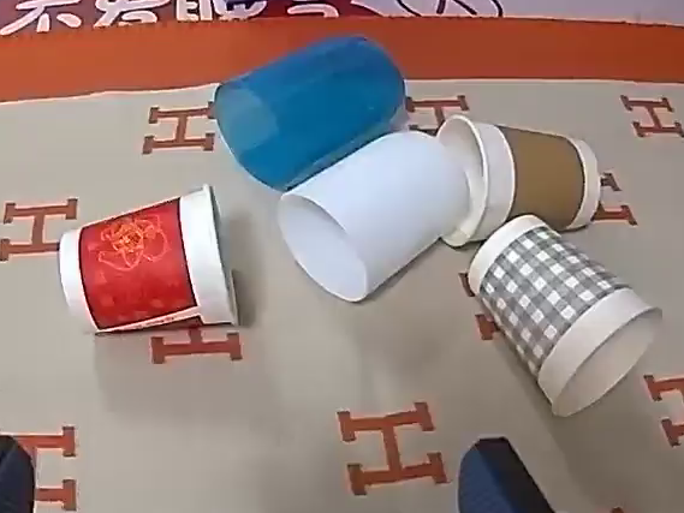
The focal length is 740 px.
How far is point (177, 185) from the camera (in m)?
0.465
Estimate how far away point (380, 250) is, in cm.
37.8
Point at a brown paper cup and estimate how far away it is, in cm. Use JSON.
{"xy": [518, 169], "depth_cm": 38.4}
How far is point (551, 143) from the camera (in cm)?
40.1
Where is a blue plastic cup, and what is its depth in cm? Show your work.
Location: (317, 105)
Endpoints: (229, 147), (399, 72)
Size in the image = √((399 − 229)² + (147 − 72)²) = 186 px
True size ≈ 11.9 cm
Distance from the camera = focal length × true size / size in the image = 740 × 11.9 / 186 = 47.3 cm
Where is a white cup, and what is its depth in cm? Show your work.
Location: (391, 197)
Endpoints: (298, 263), (454, 159)
Size in the image = √((454 − 298)² + (263 − 159)²) = 187 px
True size ≈ 10.6 cm
Distance from the camera = focal length × true size / size in the image = 740 × 10.6 / 187 = 41.9 cm
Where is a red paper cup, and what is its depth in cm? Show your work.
Location: (144, 267)
Endpoints: (62, 286), (221, 254)
Size in the image = √((221 − 62)² + (286 − 254)²) = 162 px
True size ≈ 8.2 cm
Distance from the camera = focal length × true size / size in the image = 740 × 8.2 / 162 = 37.5 cm
